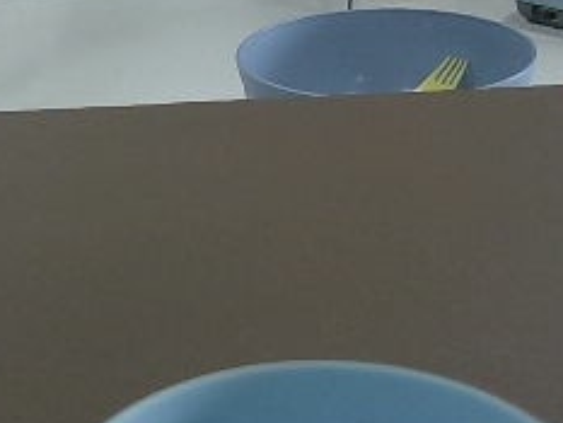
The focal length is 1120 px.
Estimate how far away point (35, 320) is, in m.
0.434
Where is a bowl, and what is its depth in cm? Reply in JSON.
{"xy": [353, 51], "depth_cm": 81.7}
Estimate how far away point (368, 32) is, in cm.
82.1
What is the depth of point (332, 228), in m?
0.493
